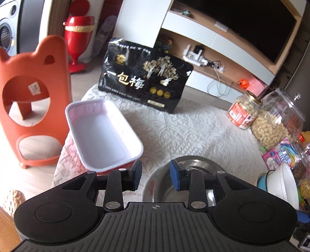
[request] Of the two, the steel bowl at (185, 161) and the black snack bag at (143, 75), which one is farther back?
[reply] the black snack bag
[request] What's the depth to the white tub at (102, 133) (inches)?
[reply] Its depth is about 12.0 inches.
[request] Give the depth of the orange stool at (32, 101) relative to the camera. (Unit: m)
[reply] It's about 0.403 metres away.
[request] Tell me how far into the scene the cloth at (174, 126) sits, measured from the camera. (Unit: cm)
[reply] Depth: 40.7 centimetres.
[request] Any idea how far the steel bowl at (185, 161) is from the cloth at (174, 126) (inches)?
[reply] Straight line: 6.4 inches.
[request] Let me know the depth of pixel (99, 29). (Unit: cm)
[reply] About 134.8 centimetres.
